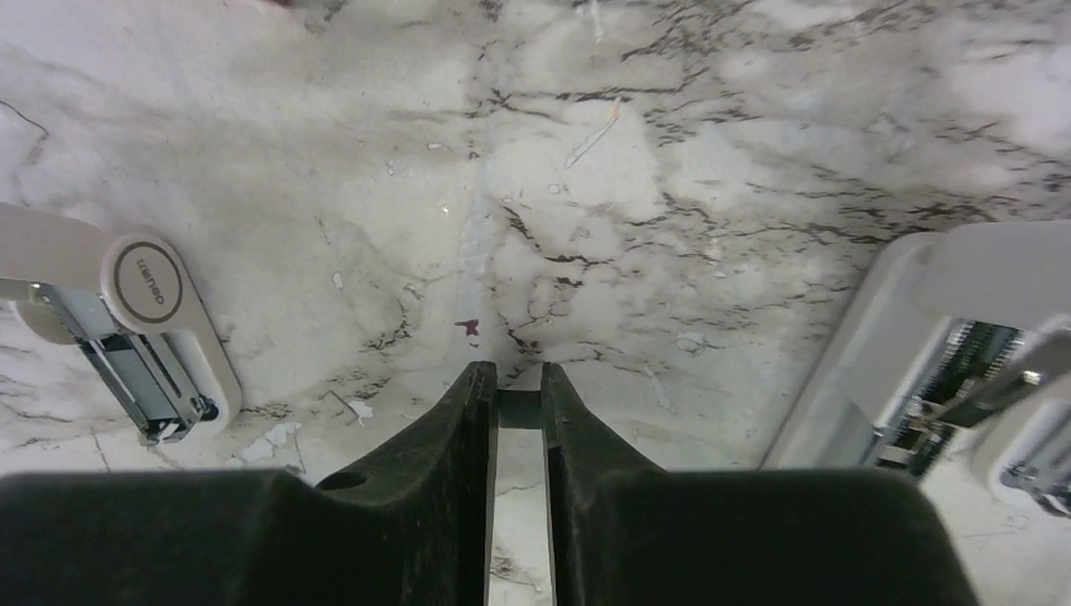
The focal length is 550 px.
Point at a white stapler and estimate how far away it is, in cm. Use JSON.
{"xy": [99, 291], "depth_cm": 12.7}
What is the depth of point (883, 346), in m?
0.13
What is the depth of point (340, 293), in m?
0.15
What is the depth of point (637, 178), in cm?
13.5
